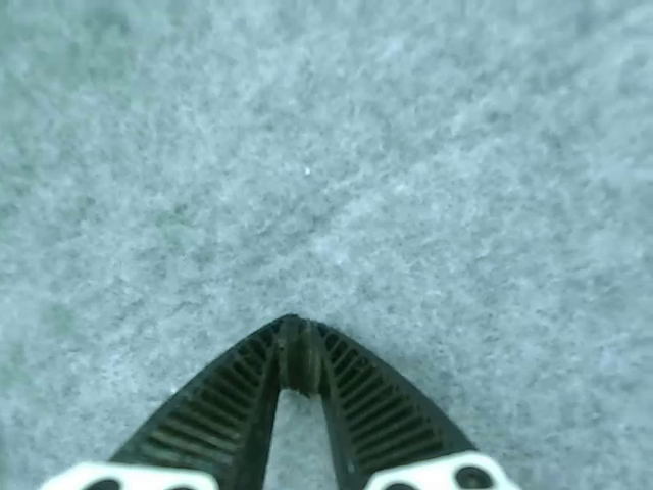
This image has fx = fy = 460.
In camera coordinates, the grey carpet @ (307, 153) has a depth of 10.7cm.
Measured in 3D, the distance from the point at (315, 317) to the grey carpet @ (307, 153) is 4.1cm.
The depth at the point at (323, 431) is 12.4cm.
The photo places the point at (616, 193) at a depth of 10.3cm.
